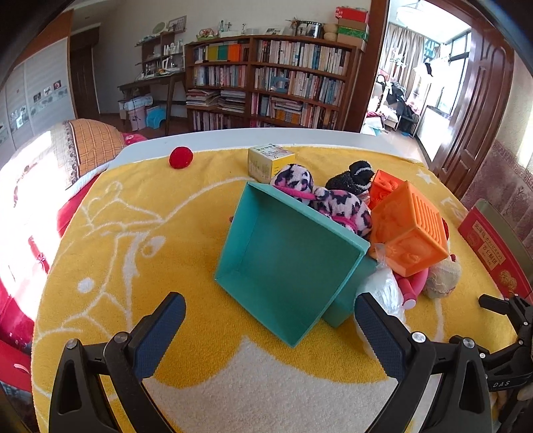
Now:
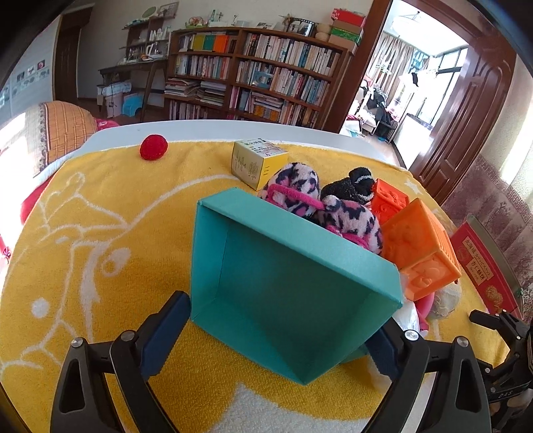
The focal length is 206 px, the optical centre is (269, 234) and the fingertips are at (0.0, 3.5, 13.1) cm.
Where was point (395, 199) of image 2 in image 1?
[393, 186]
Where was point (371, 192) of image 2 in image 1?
[369, 181]
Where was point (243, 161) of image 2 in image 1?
[257, 164]
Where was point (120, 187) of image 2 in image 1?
[155, 191]
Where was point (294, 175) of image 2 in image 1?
[289, 176]
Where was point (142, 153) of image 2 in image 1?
[171, 163]
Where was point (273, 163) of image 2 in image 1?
[281, 163]
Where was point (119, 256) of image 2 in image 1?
[156, 242]
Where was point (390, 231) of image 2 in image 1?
[382, 212]
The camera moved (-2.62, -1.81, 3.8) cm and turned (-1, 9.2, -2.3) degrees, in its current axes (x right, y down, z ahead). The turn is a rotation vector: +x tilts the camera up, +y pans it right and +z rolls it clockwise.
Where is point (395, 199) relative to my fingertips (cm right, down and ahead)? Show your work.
Match in image 1: (393, 186)
Lens distortion: significant, but it mostly cancels in the depth
Without the rotation = (393, 186) rotated by (1, -9.2, 2.3) degrees = (354, 190)
Shift in x = 354 - 395 = -41 px
Pixels from centre = 354 - 269 = 85 px
Depth = (focal length * move right - pixels from centre * move ahead) / shift = (206 * (-2.62) - 85 * 3.8) / (-41) = (-539.72 - 323) / (-41) = -862.72 / (-41) = 21.0 cm
Right of the camera: about 15.0 cm
Down from the camera: about -4.2 cm
From the fingertips = (right, down, depth) - fingertips = (15.0, -4.2, 21.0) - (0.0, 3.5, 13.1) = (15.0, -7.7, 7.9) cm
Would closing now pinch that exact spot? no
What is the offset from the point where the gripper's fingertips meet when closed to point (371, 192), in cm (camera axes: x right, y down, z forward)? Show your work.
Match in image 1: (369, 181)
Lens distortion: significant, but it mostly cancels in the depth
Without the rotation = (369, 181) rotated by (1, -9.2, 2.3) degrees = (333, 184)
Shift in x = 333 - 371 = -38 px
Pixels from centre = 333 - 269 = 64 px
Depth = (focal length * move right - pixels from centre * move ahead) / shift = (206 * (-2.62) - 64 * 3.8) / (-38) = (-539.72 - 243.2) / (-38) = -782.92 / (-38) = 20.6 cm
Right of the camera: about 11.3 cm
Down from the camera: about -4.7 cm
From the fingertips = (right, down, depth) - fingertips = (11.3, -4.7, 20.6) - (0.0, 3.5, 13.1) = (11.3, -8.2, 7.5) cm
Would closing now pinch that exact spot? no
